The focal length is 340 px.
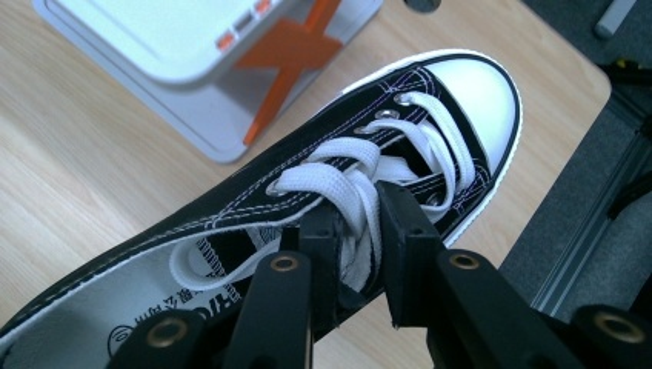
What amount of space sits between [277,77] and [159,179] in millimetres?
147

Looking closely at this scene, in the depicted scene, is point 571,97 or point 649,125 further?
point 649,125

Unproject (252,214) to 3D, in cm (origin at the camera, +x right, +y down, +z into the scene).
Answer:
(-2.0, 0.8, 9.4)

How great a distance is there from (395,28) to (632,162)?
1307 mm

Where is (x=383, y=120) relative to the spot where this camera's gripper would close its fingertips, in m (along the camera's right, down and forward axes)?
(0.015, -0.032, 0.022)

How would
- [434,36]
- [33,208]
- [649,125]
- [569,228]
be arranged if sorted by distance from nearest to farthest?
1. [33,208]
2. [434,36]
3. [569,228]
4. [649,125]

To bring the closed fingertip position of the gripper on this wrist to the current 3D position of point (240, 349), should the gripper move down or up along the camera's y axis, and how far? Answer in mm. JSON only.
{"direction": "down", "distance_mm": 18}

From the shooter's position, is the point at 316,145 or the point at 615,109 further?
the point at 615,109

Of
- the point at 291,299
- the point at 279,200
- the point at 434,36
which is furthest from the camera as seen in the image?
the point at 434,36

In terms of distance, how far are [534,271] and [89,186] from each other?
3.961 feet

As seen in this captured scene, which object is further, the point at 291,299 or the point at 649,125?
the point at 649,125

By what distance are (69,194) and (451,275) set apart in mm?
340

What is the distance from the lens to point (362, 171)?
0.12m

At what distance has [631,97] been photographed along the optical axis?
1.21 meters

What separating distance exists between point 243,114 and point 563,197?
1206mm

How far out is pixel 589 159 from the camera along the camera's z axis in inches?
45.87

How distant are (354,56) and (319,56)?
72 millimetres

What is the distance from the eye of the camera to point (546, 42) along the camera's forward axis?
15.64 inches

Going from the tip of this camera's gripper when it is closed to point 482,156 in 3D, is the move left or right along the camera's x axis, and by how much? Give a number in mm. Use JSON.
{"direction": "right", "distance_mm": 65}

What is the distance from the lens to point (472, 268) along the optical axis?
67mm

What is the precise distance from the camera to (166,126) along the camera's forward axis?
1.037 feet

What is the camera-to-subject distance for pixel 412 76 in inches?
5.99

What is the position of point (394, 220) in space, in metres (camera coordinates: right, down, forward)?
(0.017, 0.009, 0.083)

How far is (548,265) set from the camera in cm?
108.0

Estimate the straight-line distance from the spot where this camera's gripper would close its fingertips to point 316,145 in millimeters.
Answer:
27

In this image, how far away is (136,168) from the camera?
306 millimetres

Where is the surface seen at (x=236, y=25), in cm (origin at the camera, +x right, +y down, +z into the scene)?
(-4.2, -7.5, 15.8)
